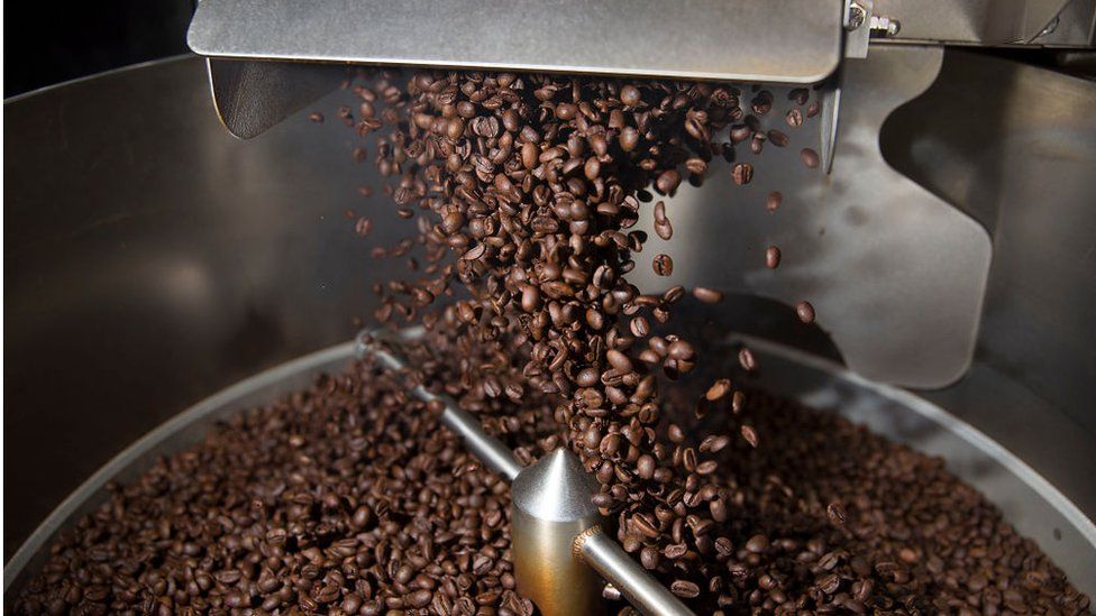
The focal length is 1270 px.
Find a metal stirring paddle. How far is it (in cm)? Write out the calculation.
Position in the image: (544, 515)
Endpoints: (372, 330), (645, 613)
Apparent size = sqrt((645 - 372)**2 + (613 - 330)**2) = 393 px
Actual size ~ 20.0 cm
Distance = focal length * actual size / apparent size = 1270 * 20.0 / 393 = 64.6 cm
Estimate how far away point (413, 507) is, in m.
0.764
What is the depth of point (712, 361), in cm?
90.6
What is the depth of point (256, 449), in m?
0.869
